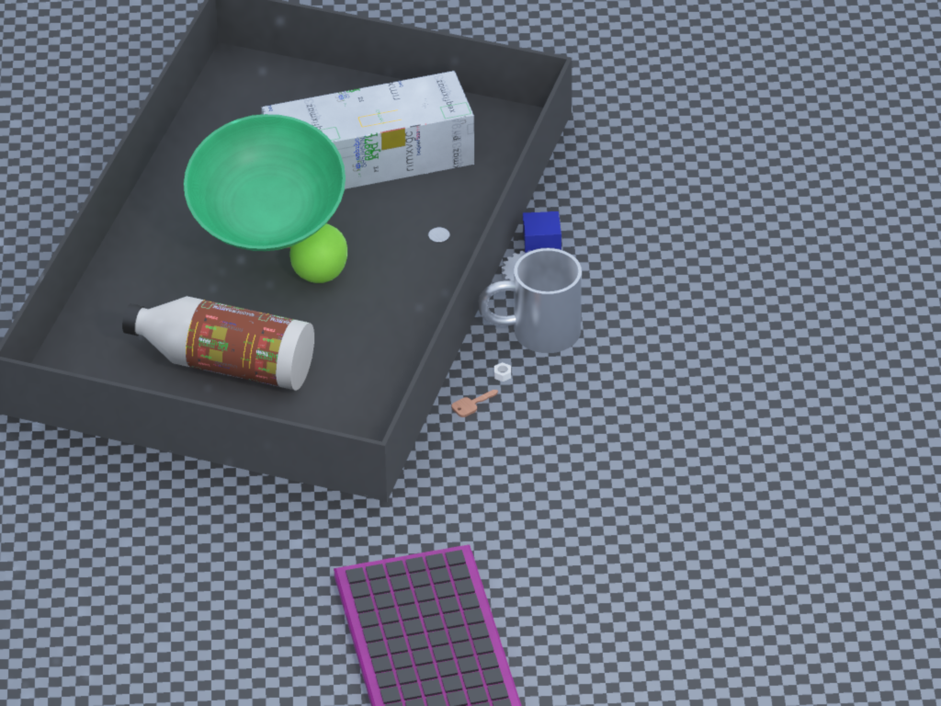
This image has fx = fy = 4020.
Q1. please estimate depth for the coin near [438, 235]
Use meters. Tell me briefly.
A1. 4.09 metres from the camera.

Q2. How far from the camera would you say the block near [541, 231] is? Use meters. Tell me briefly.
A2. Looks like 4.06 metres.

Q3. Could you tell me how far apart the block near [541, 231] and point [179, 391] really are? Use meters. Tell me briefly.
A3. Roughly 0.41 metres in a straight line.

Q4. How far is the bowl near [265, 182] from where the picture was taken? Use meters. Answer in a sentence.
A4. It's roughly 4.05 metres from the lens.

